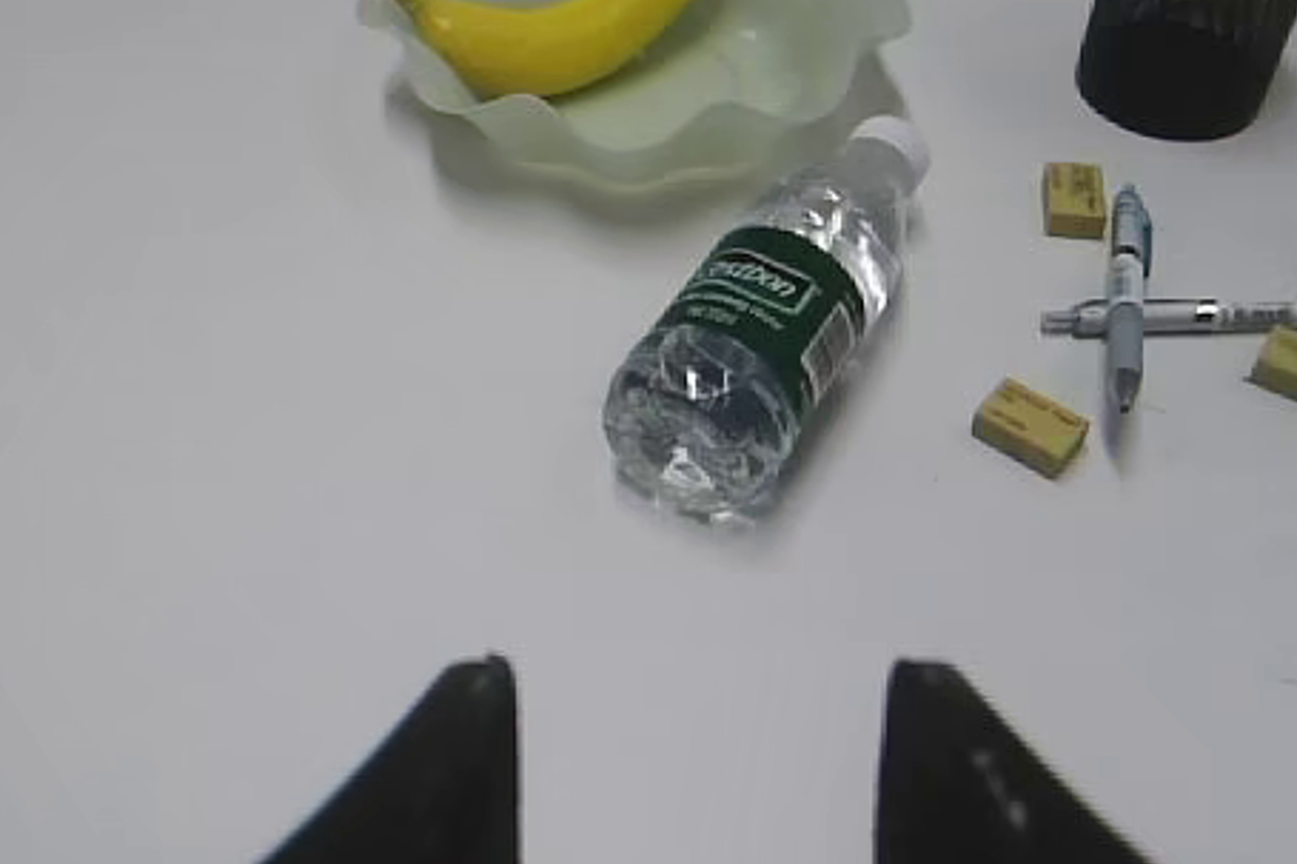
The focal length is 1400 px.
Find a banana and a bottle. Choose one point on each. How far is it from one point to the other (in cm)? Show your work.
Banana: pixel (554, 49), depth: about 57.4 cm
Bottle: pixel (711, 400), depth: about 41.6 cm
Gap in the image plane: about 15.4 cm
Depth gap = 57.4 - 41.6 = 15.8 cm
Total distance = sqrt(gap in the image plane^2 + depth gap^2) = sqrt(15.4^2 + 15.8^2) = 22.1 cm
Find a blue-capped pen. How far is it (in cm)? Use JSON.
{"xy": [1130, 249], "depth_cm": 51.0}
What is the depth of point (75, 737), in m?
0.39
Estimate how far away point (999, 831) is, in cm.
8.8
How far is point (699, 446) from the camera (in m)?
0.43
